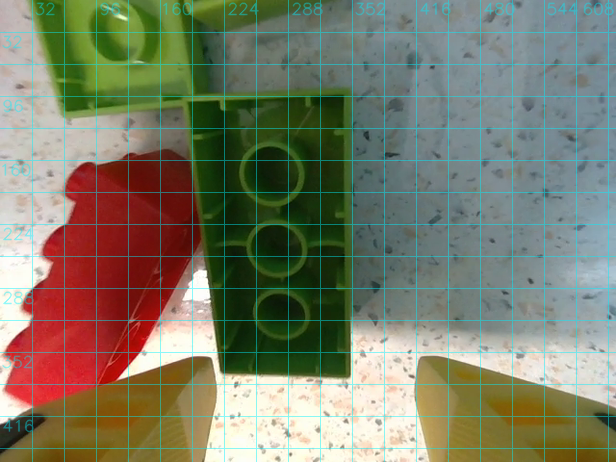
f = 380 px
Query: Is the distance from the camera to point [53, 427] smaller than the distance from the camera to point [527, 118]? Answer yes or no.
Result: yes
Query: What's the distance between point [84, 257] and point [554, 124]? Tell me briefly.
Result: ~0.107 metres
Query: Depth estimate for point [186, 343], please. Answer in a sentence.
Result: The camera is 0.117 metres from point [186, 343].
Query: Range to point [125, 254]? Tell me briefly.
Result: Around 0.074 metres.
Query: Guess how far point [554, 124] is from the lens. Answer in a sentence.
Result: I'd estimate 0.087 metres.
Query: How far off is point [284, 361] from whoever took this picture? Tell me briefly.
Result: 0.090 metres, roughly.
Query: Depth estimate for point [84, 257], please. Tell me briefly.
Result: About 0.075 metres.
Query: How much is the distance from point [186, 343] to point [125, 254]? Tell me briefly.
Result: Roughly 0.052 metres in a straight line.
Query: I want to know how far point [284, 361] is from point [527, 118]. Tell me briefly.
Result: About 0.081 metres apart.
